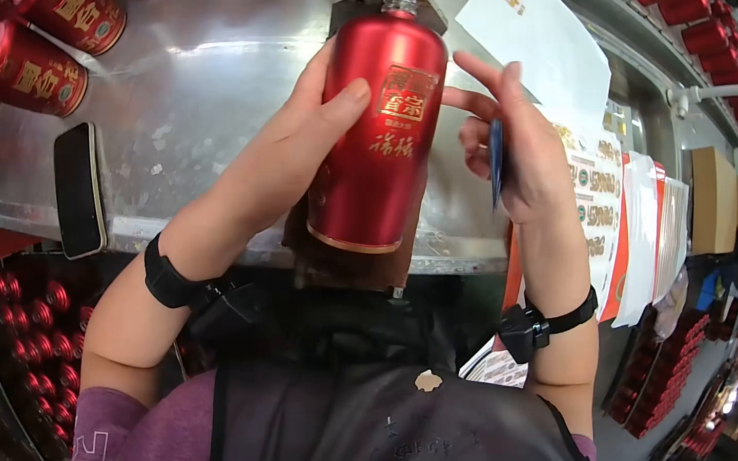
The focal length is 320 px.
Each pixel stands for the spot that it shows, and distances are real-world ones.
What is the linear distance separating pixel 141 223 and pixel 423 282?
379 mm

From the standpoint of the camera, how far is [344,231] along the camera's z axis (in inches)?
9.00

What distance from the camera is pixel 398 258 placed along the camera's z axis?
0.902 ft

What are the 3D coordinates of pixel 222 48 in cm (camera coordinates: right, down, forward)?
(-15.6, -19.6, 27.3)

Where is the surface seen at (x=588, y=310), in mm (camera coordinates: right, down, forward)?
(207, 79, 238)

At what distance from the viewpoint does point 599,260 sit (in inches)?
14.90

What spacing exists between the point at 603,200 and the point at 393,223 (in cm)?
35.2

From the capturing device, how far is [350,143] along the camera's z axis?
19.6 centimetres

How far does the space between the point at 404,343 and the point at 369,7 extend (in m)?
0.317

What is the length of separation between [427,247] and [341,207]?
14.2 centimetres

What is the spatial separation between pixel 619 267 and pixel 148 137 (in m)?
0.685

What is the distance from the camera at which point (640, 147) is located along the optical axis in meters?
0.480

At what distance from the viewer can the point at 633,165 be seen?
1.265 ft

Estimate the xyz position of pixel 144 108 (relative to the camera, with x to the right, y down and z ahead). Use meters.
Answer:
(-0.246, -0.131, 0.263)

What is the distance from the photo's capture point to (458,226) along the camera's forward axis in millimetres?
330

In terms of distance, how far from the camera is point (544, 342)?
0.256 m

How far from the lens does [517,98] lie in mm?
188
